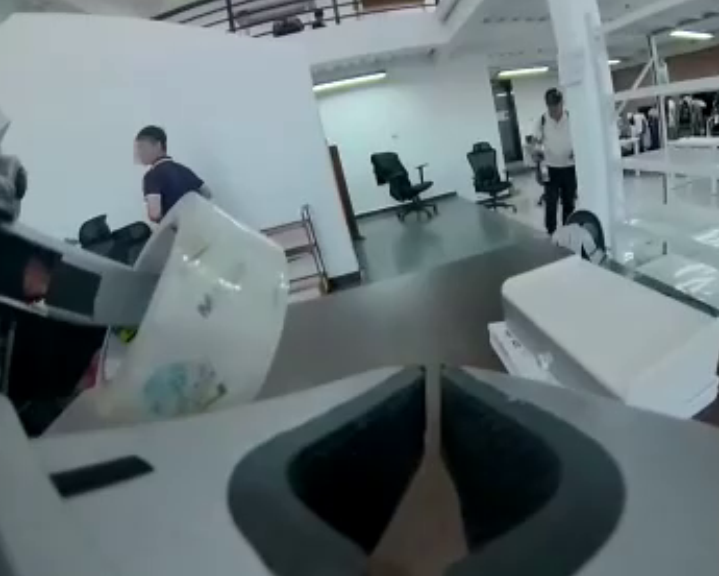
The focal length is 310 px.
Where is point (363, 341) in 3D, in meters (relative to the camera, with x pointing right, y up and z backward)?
(0.007, -0.099, -0.599)

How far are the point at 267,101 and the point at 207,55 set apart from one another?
24.44 inches

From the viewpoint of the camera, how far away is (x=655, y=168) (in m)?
1.17

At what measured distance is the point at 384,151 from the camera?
4680mm

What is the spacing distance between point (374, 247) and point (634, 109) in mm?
4923

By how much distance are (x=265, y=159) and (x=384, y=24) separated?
2.55 m

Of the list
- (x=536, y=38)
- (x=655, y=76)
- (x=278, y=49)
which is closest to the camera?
(x=655, y=76)

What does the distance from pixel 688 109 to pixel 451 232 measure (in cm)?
453.2

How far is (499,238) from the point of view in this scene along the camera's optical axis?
294.2cm

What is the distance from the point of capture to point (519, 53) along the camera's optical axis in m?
3.89

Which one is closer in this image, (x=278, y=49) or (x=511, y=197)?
(x=278, y=49)

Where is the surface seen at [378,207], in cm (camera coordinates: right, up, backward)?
(28.3, 130.5, -505.7)

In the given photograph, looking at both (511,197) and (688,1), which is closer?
(688,1)

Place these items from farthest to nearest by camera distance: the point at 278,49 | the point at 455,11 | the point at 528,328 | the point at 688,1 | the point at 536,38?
the point at 536,38
the point at 455,11
the point at 278,49
the point at 688,1
the point at 528,328

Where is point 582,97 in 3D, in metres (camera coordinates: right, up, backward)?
(1.399, 1.185, -1.423)

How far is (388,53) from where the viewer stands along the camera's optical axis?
3298mm

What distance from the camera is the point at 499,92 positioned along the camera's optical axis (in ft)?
14.07

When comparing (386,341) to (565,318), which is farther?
(386,341)

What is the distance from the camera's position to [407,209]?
184.83 inches

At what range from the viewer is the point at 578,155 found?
1693 millimetres

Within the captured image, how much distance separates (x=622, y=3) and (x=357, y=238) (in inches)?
185.91

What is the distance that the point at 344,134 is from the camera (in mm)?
4585

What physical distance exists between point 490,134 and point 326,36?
3.06 meters
